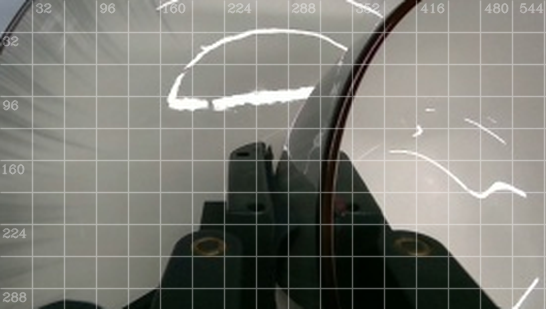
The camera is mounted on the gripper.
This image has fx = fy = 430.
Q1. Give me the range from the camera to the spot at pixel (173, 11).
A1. about 14.0 cm

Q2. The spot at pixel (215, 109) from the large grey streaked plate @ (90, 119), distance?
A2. about 4.0 cm

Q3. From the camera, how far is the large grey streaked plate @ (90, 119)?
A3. about 12.7 cm

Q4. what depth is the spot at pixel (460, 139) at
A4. about 14.3 cm

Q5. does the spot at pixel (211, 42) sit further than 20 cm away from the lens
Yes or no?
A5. no

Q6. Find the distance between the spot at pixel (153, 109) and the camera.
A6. about 13.7 cm

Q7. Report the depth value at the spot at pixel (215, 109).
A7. about 14.4 cm

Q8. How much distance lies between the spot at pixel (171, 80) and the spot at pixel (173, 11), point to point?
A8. about 2.3 cm

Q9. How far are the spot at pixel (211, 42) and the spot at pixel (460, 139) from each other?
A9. about 8.8 cm

